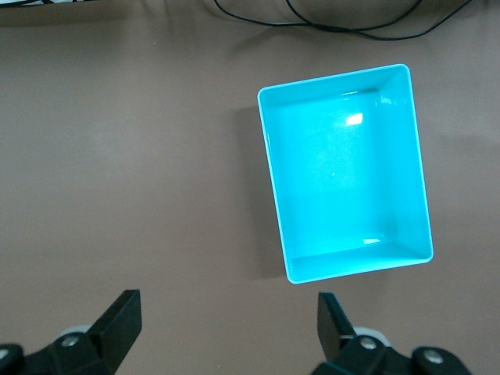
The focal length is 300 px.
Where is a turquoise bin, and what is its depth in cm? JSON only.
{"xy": [341, 134], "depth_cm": 57.7}
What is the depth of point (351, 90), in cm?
55.1
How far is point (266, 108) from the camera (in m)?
0.576
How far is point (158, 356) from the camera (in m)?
0.612
